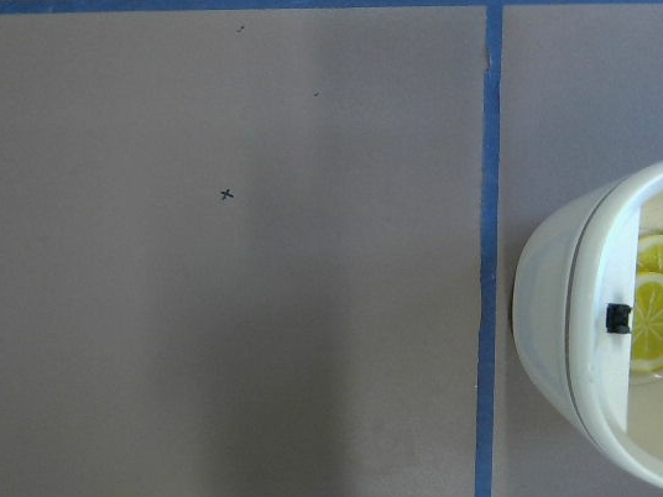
1. Give me the range from the camera to the surface at x=38, y=16. I need it in inches. Number only.
15.3
2. How far away from the viewer does the surface at x=58, y=95 sit, in inches? Number only.
15.2
3. What depth would a depth sensor at the camera report for the surface at x=210, y=257, in inches? Number only.
14.7
4. Looking at this photo, what's the depth of the surface at x=308, y=221, in inches? Number only.
14.5
